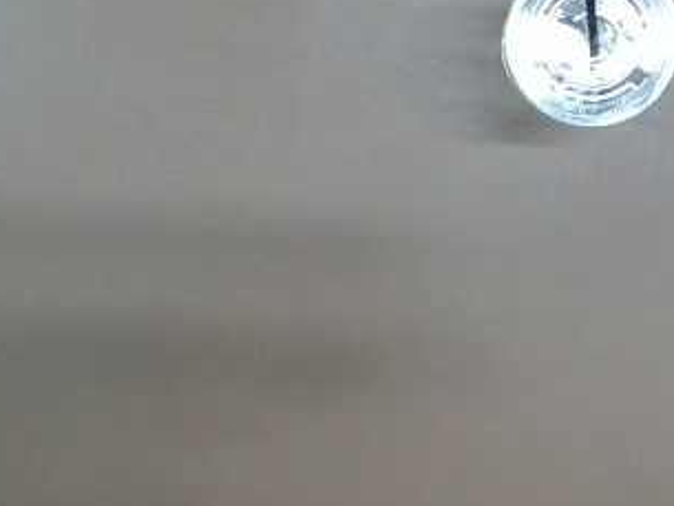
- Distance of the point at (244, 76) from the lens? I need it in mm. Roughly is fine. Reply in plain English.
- The camera is separated from the point at (244, 76) by 633 millimeters.
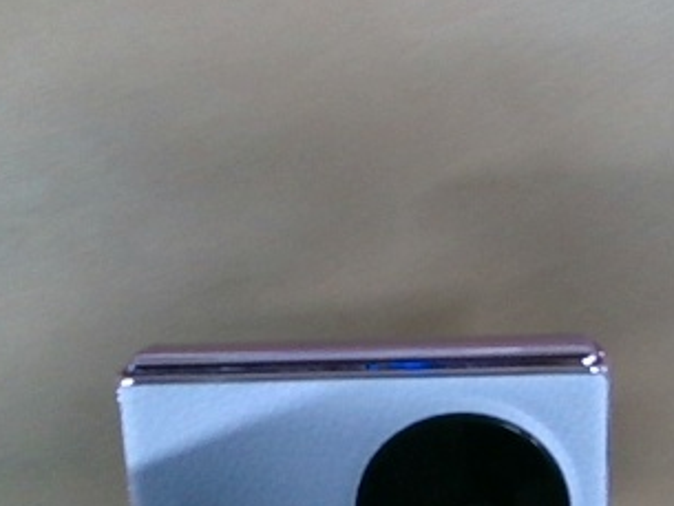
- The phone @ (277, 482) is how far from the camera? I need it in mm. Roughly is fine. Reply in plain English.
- The phone @ (277, 482) appears at a camera distance of 133 millimeters.
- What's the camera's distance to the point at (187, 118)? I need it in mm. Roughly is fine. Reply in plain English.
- The estimated depth of the point at (187, 118) from the camera is 214 millimeters.
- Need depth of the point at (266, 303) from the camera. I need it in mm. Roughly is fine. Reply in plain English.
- Looking through the camera, the point at (266, 303) is about 223 millimeters away.
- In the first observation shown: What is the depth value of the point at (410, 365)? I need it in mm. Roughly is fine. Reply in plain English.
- Looking through the camera, the point at (410, 365) is about 651 millimeters away.
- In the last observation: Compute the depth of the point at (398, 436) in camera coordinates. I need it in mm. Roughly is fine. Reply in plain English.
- The point at (398, 436) has a depth from the camera of 126 millimeters.
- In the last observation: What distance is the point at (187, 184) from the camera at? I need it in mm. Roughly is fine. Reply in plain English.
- Along the camera's viewing axis, the point at (187, 184) is 218 millimeters out.
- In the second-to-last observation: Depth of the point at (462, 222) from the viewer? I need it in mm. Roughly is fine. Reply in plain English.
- From where the picture was taken, the point at (462, 222) is about 628 millimeters away.
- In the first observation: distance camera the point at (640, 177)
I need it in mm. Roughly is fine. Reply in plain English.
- The picture puts the point at (640, 177) at a depth of 606 millimeters.
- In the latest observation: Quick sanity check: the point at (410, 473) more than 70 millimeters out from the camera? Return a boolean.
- true
